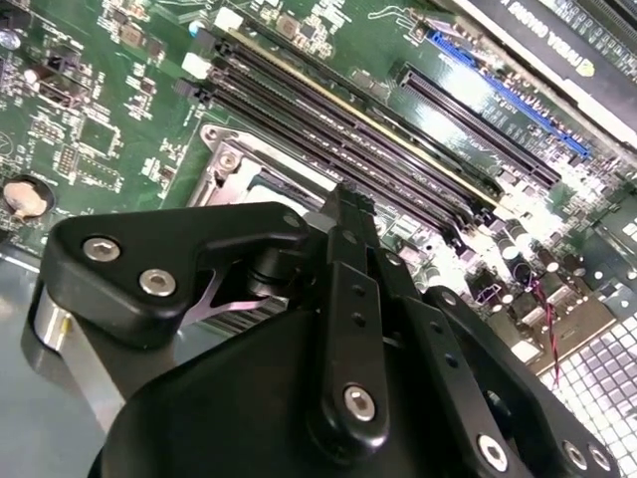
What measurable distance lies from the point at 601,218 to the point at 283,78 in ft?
0.573

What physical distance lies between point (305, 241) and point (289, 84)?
0.085 m

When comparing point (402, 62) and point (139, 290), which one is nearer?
point (139, 290)

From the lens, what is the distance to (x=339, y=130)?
17.7 centimetres

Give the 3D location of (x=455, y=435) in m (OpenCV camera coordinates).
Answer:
(0.023, 0.033, 0.065)

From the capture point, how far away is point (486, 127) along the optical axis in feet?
0.549

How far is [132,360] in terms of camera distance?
0.069 metres

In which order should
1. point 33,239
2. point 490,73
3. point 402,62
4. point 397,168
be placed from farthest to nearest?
1. point 33,239
2. point 397,168
3. point 402,62
4. point 490,73

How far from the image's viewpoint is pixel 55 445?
0.293 metres

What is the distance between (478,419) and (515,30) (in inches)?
3.47

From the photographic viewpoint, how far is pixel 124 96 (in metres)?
0.173

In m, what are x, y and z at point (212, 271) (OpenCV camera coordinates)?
(-0.025, 0.008, 0.094)

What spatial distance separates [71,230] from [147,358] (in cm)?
2.8

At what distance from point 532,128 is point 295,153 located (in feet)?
0.356

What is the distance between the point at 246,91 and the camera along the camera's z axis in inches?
6.58

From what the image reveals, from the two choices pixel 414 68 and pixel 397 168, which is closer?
pixel 414 68

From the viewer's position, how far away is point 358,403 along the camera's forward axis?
0.063 meters

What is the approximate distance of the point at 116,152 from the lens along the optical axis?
0.187 meters

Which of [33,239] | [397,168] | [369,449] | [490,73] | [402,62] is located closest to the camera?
[369,449]

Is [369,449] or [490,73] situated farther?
[490,73]

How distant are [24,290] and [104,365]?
18.5cm

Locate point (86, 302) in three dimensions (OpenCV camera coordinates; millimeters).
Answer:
(-40, 11, 69)

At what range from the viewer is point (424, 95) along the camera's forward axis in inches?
6.34
